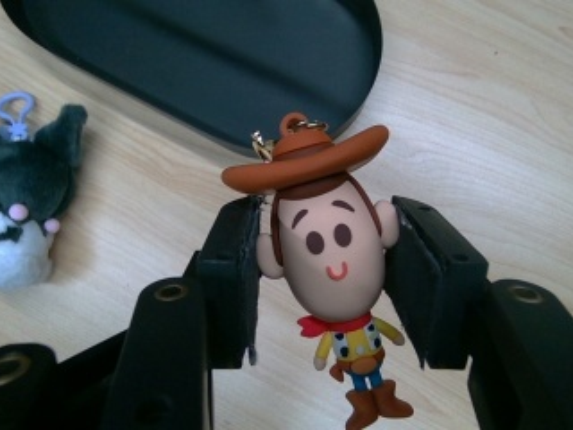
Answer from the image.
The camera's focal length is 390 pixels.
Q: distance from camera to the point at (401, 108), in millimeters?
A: about 290mm
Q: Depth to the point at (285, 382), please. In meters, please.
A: about 0.278m
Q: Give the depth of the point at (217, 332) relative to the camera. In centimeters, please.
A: about 7.8cm
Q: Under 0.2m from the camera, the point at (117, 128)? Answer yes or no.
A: no
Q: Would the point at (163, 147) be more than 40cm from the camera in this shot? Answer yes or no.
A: no
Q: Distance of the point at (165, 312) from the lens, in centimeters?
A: about 6.6cm
